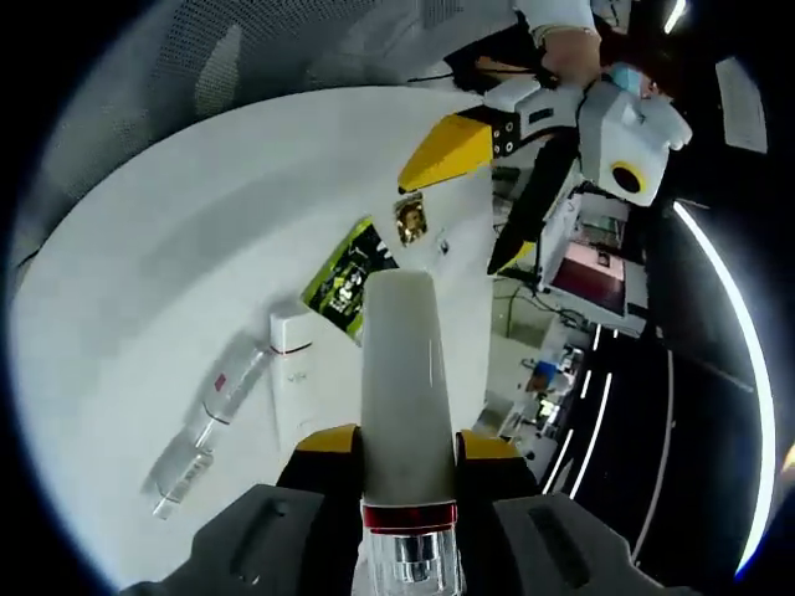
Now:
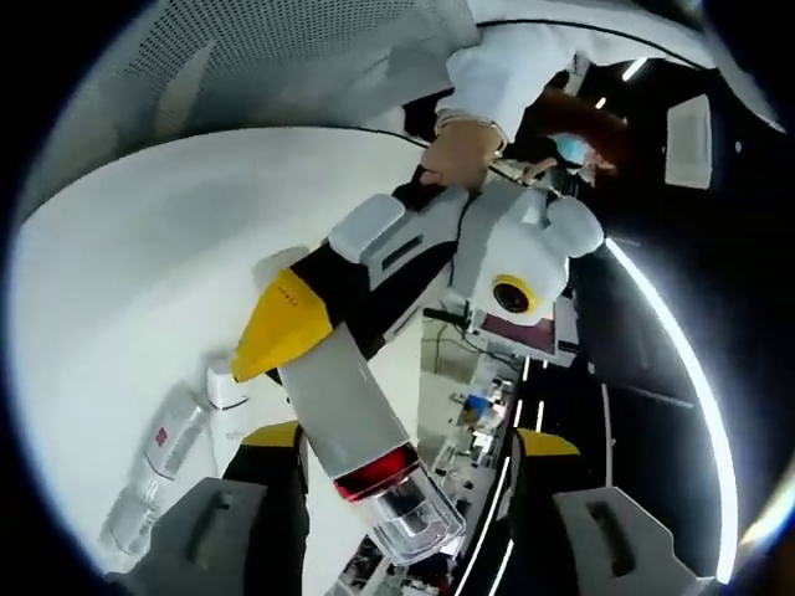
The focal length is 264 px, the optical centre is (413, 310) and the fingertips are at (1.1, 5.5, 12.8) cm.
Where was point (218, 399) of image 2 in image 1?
[281, 342]
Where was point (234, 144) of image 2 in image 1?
[283, 110]
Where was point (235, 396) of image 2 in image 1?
[300, 339]
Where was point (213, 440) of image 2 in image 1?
[273, 383]
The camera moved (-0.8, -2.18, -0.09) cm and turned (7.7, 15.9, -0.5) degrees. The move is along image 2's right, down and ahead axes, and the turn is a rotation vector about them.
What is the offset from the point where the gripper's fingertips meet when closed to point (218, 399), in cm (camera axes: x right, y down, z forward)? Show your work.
In image 1: (281, 342)
Lens distortion: too large to triangulate
Depth by eye: about 17.1 cm
Right of the camera: about -16.9 cm
Down from the camera: about 7.6 cm
Offset = (right, down, depth) - fingertips = (-16.9, 7.6, 17.1) - (1.1, 5.5, 12.8) = (-18.0, 2.1, 4.3) cm
Between the fingers? no
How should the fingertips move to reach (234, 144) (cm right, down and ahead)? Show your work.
In image 1: (283, 110)
Lens distortion: too large to triangulate
Depth by eye: about 14.9 cm
Right of the camera: about -15.1 cm
Down from the camera: about -14.0 cm
Offset = (right, down, depth) - fingertips = (-15.1, -14.0, 14.9) - (1.1, 5.5, 12.8) = (-16.2, -19.5, 2.1) cm
Between the fingers? no
